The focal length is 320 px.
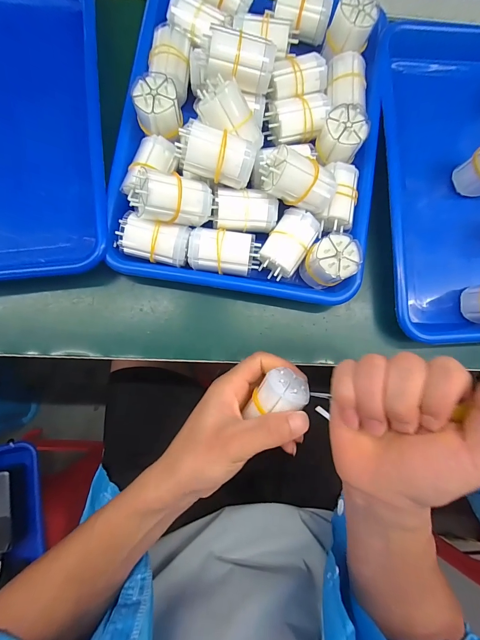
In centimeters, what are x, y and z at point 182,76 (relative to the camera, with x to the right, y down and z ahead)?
(-5.5, -23.5, 30.6)

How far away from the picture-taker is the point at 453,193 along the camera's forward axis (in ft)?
1.121

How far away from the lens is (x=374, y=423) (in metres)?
0.215

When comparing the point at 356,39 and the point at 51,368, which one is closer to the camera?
the point at 356,39

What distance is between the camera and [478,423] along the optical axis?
0.620 ft

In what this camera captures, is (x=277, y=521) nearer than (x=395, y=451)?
No

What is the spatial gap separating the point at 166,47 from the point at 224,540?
53.4cm

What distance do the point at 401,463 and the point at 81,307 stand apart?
0.977 ft

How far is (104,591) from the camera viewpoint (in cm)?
27.6

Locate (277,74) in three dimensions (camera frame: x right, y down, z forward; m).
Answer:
(0.035, -0.233, 0.301)

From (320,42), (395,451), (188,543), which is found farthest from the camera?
(188,543)

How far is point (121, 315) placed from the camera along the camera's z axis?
12.14 inches

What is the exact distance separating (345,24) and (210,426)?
0.381 meters

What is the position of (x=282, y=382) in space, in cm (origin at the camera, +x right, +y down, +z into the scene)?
(3.4, 4.9, 24.9)

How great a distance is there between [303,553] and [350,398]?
0.279 metres

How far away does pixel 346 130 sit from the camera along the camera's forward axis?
27.8 cm

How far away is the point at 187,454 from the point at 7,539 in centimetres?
54.3

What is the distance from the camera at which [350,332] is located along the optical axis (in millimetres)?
318

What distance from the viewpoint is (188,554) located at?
1.187 ft

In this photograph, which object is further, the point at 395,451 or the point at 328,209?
the point at 328,209

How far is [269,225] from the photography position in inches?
11.57

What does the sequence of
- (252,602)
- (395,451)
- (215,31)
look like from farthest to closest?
(252,602), (215,31), (395,451)

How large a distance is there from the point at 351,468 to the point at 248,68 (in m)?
0.333
